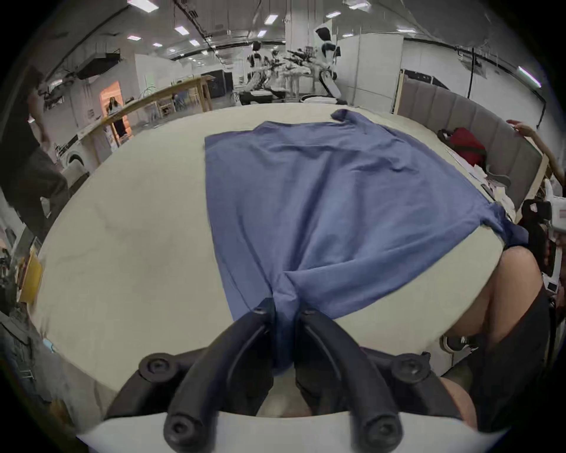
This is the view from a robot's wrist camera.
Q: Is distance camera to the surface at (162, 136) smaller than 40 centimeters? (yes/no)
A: No
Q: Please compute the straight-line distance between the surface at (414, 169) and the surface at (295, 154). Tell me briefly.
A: The Euclidean distance from the surface at (414, 169) to the surface at (295, 154) measures 262 millimeters.
